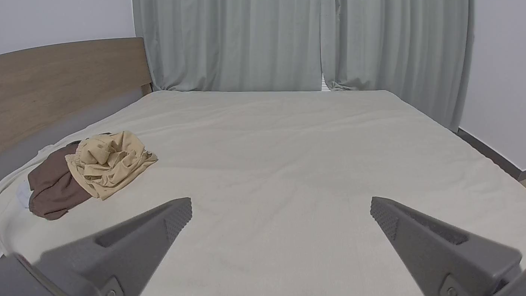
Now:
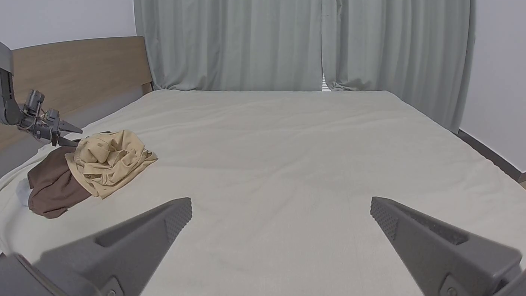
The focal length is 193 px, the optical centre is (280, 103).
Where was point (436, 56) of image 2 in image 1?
[435, 55]
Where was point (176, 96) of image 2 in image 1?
[176, 96]
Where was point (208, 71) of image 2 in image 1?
[208, 72]
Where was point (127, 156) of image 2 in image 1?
[127, 158]
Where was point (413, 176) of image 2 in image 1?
[412, 175]
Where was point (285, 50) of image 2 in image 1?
[284, 51]
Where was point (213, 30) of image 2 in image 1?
[212, 31]
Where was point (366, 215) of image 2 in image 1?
[366, 215]
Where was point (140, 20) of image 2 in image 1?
[139, 21]
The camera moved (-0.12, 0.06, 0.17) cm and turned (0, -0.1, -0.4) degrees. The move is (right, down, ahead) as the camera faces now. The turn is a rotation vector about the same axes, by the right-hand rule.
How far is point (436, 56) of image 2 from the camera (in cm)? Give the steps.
Match in image 1: (435, 55)
Lens distortion: too large to triangulate
Depth ≈ 124.6 cm
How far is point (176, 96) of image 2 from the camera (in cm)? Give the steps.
Match in image 1: (176, 96)
Lens distortion: too large to triangulate
Depth ≈ 133.6 cm
